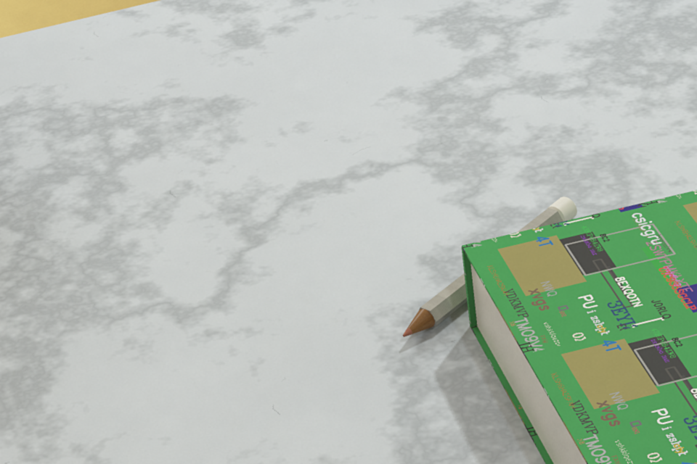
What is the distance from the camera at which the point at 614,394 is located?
25.24 inches

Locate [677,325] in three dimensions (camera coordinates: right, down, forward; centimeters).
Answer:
(10.0, 2.8, 66.7)

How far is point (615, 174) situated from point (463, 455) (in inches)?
6.75

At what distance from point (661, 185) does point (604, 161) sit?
28 millimetres

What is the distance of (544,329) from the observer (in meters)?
0.673

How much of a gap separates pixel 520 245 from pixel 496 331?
30 mm

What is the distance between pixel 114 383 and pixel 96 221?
10.8 centimetres

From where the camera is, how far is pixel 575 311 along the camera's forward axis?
0.680m

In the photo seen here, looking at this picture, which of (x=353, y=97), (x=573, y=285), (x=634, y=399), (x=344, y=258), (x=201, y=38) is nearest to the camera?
(x=634, y=399)

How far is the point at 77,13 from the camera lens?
98.6 centimetres

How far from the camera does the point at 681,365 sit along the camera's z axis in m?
0.649

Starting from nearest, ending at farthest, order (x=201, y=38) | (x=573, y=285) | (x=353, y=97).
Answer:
(x=573, y=285) < (x=353, y=97) < (x=201, y=38)

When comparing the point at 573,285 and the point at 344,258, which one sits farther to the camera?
the point at 344,258

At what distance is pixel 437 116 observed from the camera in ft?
2.832

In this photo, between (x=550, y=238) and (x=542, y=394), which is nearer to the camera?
(x=542, y=394)

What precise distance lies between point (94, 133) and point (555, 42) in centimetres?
19.2

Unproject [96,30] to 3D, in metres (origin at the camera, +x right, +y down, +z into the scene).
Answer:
(-0.111, -0.089, 0.966)

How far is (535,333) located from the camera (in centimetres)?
67.2

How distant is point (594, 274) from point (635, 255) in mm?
16

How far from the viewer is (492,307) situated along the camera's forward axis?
0.704 metres

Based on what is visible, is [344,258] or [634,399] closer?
[634,399]

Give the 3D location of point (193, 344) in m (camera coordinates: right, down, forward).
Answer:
(-0.053, 0.038, 0.748)

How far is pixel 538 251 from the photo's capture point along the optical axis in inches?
28.00
